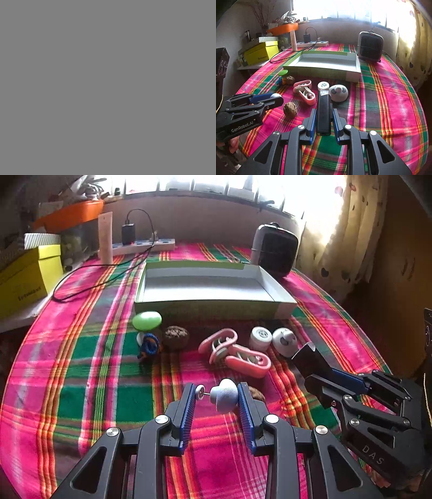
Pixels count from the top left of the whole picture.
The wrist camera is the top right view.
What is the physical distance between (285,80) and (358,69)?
0.708 ft

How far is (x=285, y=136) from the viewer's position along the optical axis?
0.216 ft

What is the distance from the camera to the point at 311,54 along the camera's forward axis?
0.34 metres

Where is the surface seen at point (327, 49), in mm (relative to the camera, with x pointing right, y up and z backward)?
(23, 231, -435)

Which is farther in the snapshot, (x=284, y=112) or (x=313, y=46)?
(x=313, y=46)

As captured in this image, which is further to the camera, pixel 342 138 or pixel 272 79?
pixel 272 79

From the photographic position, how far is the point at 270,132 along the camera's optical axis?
127 mm

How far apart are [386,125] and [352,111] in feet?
0.28

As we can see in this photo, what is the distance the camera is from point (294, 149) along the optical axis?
48 mm

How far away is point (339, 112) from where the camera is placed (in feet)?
0.52

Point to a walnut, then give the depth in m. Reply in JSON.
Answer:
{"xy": [290, 110], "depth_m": 0.143}

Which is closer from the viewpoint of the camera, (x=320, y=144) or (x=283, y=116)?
(x=320, y=144)

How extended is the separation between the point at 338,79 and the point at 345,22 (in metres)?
0.59

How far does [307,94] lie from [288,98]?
0.179 ft

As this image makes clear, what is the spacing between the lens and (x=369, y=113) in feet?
0.49

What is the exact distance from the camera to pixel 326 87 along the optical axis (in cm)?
18.6

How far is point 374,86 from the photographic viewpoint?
20.7 cm

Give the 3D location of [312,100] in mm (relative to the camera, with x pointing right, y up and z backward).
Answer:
(-22, -22, -168)
